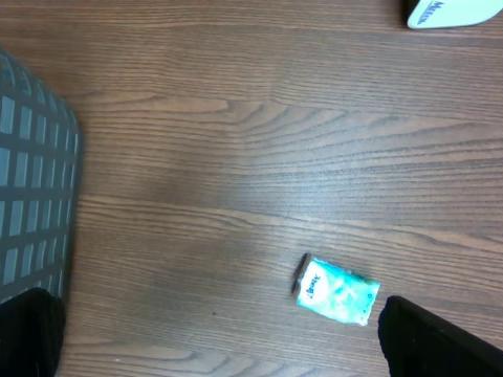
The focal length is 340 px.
Quick question, how long is the teal packet near 334,292?
It measures roughly 7.7 cm.

How wide is the teal packet near 334,292, for grasping purposes?
That'd be about 4.9 cm.

How far off is the teal packet near 334,292 from whoever took this picture?
Somewhere near 34.3 cm.

